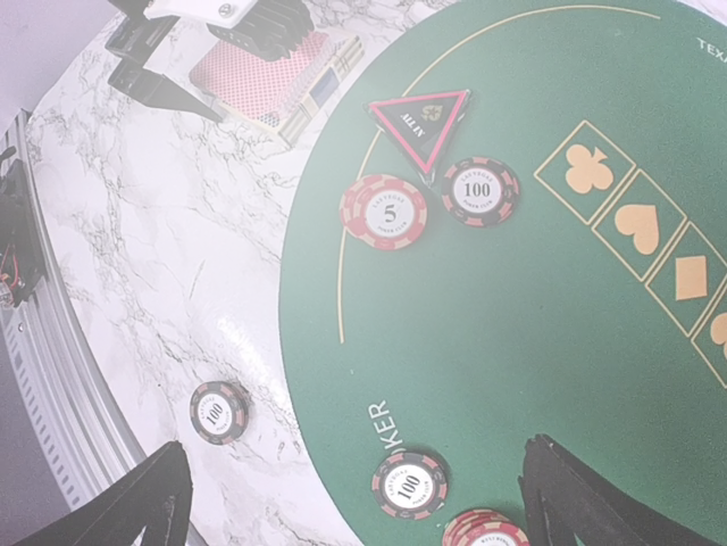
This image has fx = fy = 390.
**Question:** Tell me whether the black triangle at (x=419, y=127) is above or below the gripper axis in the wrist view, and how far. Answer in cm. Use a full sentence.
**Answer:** The gripper's vertical error to the black triangle at (x=419, y=127), expressed in its own frame, is 6.7 cm up.

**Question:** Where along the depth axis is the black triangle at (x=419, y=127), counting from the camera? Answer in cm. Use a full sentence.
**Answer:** In this image, the depth of the black triangle at (x=419, y=127) is roughly 21.7 cm.

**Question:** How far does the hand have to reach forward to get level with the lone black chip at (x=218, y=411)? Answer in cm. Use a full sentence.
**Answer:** The approach-axis offset between the TCP and the lone black chip at (x=218, y=411) is 9.8 cm.

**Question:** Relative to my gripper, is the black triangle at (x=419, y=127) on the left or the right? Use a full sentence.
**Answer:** In this image, the black triangle at (x=419, y=127) sits on the gripper's right.

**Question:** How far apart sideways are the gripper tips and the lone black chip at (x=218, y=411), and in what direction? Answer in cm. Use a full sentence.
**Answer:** The lateral offset of the lone black chip at (x=218, y=411) from the gripper fingertips is 8.3 cm left.

